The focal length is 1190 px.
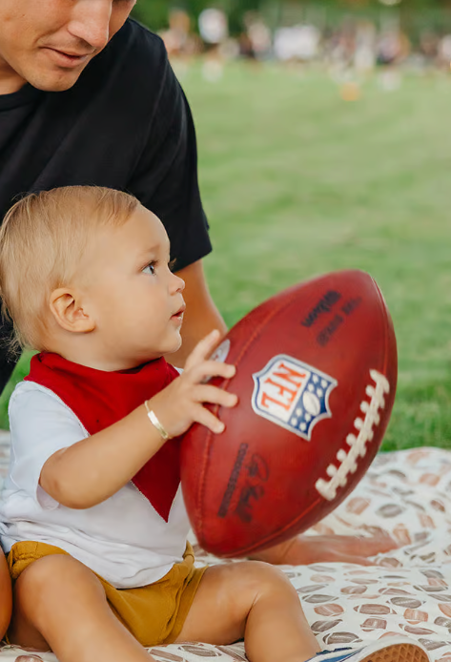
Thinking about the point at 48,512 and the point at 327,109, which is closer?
the point at 48,512

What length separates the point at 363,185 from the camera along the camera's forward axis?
38.3 ft

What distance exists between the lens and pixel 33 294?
233cm

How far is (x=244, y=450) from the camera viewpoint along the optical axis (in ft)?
6.84

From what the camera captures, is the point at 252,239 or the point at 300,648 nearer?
the point at 300,648

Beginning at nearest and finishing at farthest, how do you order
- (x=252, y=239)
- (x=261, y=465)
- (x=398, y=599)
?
(x=261, y=465) < (x=398, y=599) < (x=252, y=239)

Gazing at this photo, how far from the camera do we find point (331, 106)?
18930 millimetres

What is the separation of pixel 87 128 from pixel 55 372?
24.0 inches

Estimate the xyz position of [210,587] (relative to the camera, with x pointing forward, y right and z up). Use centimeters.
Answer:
(243, -3, -52)

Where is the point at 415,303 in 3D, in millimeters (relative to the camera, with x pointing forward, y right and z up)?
(6800, 1078, 156)

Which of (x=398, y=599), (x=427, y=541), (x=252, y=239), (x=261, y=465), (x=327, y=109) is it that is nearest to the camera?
(x=261, y=465)

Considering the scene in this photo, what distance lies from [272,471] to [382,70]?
112 feet

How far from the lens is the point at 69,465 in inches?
84.6

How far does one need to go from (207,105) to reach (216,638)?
15.4 metres

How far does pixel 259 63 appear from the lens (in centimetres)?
3409

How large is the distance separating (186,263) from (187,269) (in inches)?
0.8

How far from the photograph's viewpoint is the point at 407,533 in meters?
3.21

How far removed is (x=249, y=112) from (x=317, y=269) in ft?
31.2

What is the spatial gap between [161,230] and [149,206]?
495 mm

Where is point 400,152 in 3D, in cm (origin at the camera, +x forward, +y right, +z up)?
(1402, 207, 211)

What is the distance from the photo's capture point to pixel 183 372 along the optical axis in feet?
7.04

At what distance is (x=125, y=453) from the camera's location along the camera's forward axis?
210cm
